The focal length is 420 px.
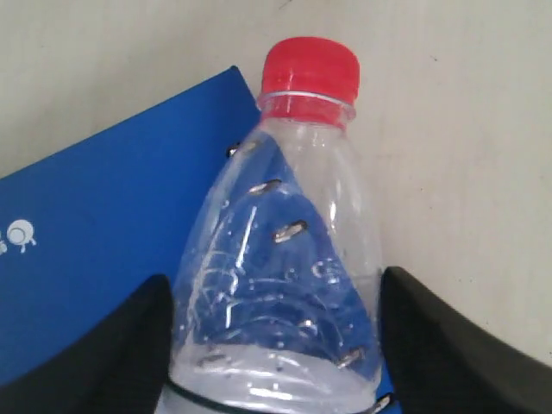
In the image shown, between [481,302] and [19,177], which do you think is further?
[481,302]

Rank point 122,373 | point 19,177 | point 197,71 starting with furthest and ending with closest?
1. point 197,71
2. point 19,177
3. point 122,373

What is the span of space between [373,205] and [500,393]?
0.436ft

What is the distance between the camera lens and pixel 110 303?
147mm

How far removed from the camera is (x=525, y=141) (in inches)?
8.39

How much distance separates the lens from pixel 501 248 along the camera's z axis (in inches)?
7.95

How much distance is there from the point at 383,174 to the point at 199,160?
8.9cm

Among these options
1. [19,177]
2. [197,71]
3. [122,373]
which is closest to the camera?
[122,373]

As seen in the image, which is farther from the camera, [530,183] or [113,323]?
[530,183]

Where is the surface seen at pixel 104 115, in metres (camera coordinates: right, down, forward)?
(-0.072, -0.031, 0.182)

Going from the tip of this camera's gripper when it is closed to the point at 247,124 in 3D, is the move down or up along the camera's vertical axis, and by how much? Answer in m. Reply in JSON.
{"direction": "up", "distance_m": 0.056}

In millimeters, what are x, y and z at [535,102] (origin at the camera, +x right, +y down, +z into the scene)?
(132, -43, 217)

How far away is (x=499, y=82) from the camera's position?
0.216m

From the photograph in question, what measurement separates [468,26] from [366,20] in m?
0.055

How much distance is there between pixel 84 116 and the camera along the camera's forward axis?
18.1 cm

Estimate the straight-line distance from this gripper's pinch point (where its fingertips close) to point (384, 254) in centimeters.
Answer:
8.8

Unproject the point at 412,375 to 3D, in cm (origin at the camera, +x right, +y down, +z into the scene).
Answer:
(3.1, 4.3, 9.7)

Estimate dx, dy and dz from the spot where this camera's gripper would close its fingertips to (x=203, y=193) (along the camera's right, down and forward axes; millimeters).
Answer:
(-25, -30, 34)

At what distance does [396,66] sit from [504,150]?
0.067 meters

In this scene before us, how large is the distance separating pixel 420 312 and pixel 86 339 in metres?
0.069

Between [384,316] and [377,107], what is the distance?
117 mm

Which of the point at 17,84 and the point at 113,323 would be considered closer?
the point at 113,323

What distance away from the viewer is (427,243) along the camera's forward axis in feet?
0.644

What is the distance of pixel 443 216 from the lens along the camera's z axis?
200 millimetres

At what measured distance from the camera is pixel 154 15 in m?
0.192

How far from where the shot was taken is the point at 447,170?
204 mm

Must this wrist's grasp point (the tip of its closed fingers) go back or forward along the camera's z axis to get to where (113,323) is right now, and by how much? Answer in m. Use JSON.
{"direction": "back", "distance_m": 0.030}
